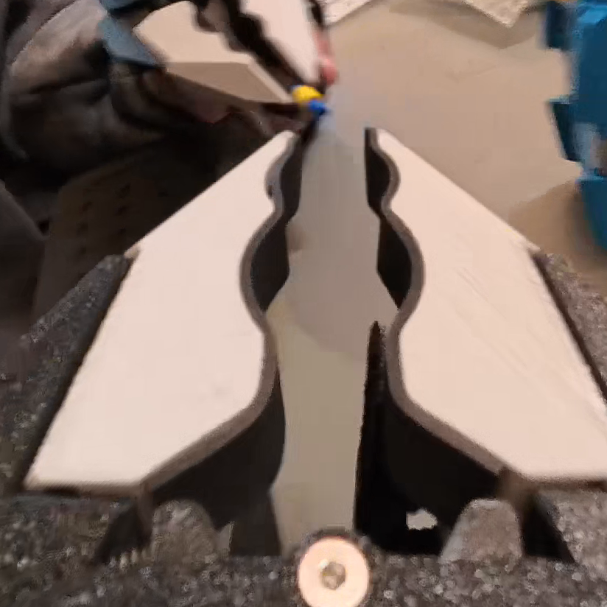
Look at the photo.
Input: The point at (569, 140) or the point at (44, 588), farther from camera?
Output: point at (569, 140)
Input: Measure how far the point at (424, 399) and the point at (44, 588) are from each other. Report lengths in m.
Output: 0.042
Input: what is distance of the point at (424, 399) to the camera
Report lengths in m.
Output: 0.074
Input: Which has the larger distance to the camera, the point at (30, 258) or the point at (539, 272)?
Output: point at (30, 258)
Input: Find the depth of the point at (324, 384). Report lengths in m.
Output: 0.243
